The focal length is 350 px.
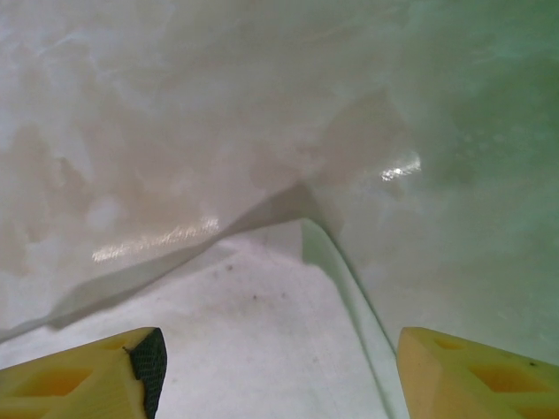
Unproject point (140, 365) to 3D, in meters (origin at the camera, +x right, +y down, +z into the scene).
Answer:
(-0.032, 0.036, 0.079)

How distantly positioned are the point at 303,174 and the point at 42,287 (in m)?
0.12

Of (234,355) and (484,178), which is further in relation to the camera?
(234,355)

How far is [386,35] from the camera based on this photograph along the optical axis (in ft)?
0.37

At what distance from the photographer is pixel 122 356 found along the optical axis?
0.240 ft

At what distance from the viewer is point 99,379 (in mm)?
64

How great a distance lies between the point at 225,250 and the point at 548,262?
0.12 meters

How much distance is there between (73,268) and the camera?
0.484 ft

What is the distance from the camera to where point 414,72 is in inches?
4.54

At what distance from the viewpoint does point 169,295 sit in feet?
0.47

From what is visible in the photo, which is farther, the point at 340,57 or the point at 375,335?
the point at 375,335

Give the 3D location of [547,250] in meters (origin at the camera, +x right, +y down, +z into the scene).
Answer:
(0.095, 0.015, 0.122)

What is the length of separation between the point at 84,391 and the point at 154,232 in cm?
8.4

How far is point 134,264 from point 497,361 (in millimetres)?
128

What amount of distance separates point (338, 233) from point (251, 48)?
73 millimetres

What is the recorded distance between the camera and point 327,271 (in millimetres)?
134

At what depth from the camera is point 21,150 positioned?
13.8 cm

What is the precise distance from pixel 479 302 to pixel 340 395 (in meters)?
0.07

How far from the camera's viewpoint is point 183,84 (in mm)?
125

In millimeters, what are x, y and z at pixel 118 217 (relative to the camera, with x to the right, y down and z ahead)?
(-65, 3, 140)
